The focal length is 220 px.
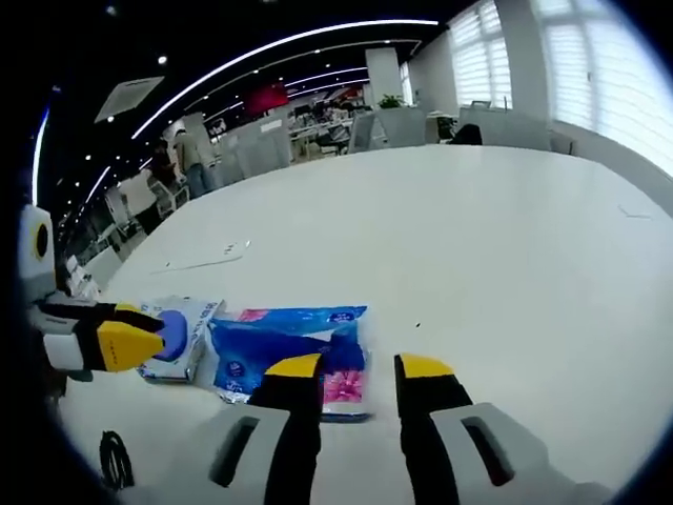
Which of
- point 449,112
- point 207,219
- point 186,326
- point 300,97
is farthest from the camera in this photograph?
point 300,97

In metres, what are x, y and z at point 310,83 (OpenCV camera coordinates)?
(-1.083, -4.272, 4.195)

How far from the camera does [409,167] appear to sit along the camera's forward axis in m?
0.553

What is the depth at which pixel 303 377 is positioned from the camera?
0.273 ft

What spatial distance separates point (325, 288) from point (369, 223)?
14.3cm

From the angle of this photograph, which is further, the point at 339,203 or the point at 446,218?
the point at 339,203

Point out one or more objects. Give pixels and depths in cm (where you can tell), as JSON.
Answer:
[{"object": "white pack", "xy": [177, 336], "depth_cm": 19.4}, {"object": "blue pack", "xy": [282, 347], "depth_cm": 15.0}, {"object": "power strip", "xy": [205, 259], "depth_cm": 35.7}, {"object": "black cable", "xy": [110, 457]}]

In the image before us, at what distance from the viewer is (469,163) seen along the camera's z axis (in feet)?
1.760

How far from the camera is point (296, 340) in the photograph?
145 mm

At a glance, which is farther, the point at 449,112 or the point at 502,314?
the point at 449,112

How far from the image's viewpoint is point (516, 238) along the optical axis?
25.3 cm

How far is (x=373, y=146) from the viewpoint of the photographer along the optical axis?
1.539 metres

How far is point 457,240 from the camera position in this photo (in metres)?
0.273

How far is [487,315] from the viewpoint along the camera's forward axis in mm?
178

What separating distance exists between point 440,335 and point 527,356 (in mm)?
87

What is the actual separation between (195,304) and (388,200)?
363 millimetres

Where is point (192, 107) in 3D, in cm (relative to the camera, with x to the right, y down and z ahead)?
(-396.8, -364.3, 341.1)

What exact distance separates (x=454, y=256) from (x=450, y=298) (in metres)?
0.068
